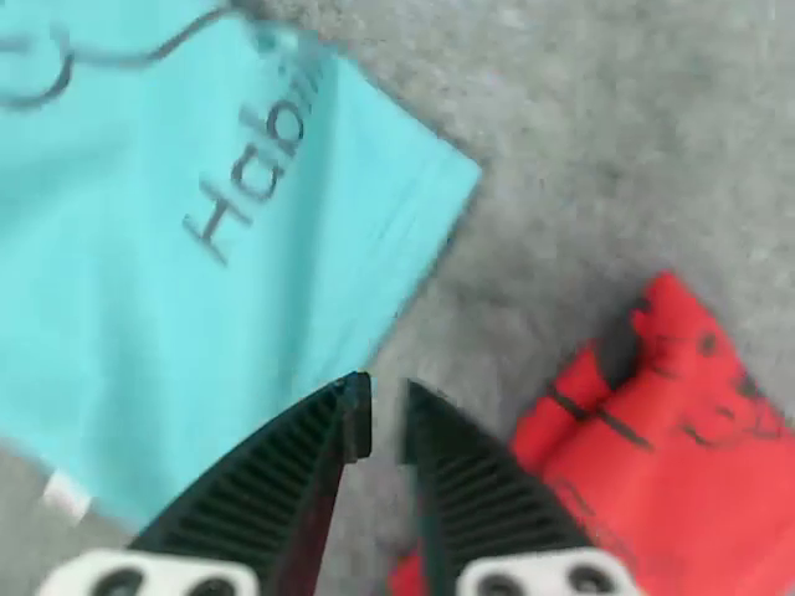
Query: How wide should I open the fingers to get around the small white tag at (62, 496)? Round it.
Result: 1 cm
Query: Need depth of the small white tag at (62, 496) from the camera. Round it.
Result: 19 cm
